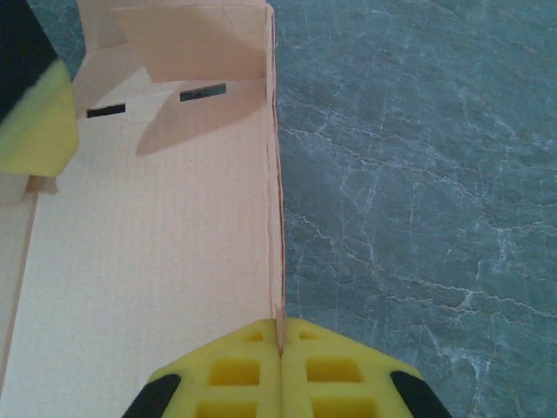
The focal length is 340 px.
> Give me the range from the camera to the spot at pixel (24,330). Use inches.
4.6 inches
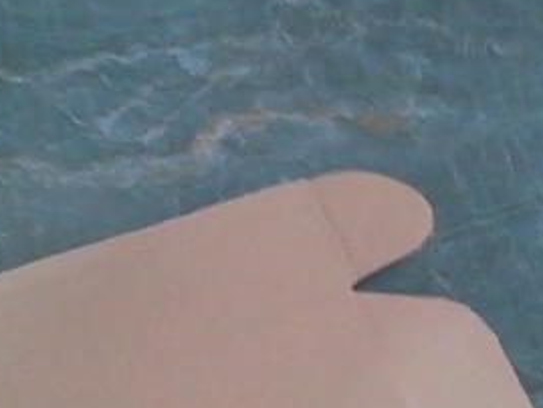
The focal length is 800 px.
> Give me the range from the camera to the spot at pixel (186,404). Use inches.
8.6 inches
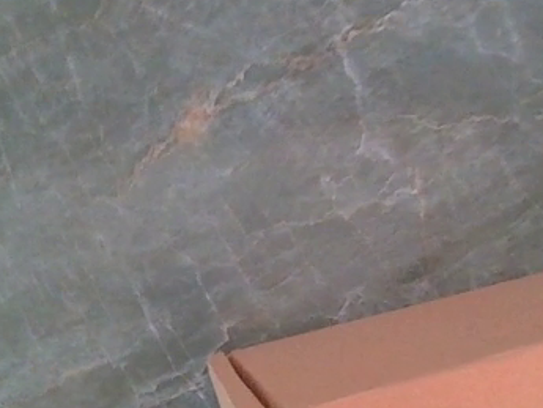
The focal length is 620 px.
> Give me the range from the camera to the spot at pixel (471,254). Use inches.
9.2 inches
